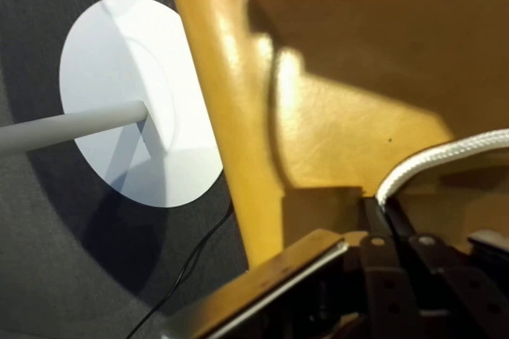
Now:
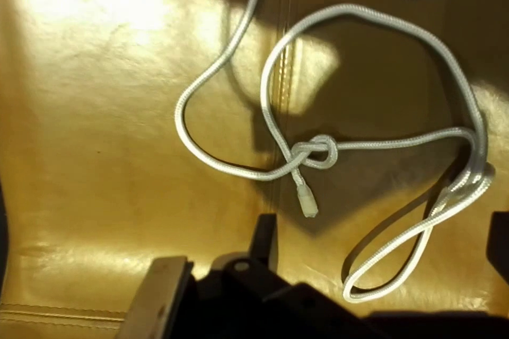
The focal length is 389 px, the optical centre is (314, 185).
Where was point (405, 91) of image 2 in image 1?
out of view
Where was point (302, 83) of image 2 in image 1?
out of view
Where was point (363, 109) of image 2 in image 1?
out of view
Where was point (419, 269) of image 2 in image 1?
out of view
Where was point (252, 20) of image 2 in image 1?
out of view
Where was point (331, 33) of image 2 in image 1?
out of view
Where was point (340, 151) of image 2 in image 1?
out of view
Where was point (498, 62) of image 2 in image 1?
out of view
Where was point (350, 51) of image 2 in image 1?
out of view
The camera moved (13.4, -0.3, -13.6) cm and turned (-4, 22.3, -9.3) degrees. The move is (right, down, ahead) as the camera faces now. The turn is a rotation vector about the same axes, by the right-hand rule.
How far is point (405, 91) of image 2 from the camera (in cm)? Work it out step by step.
In image 1: out of view, so can't triangulate
Depth ≈ 26.5 cm
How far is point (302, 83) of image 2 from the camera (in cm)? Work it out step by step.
In image 1: out of view, so can't triangulate
Depth ≈ 26.8 cm
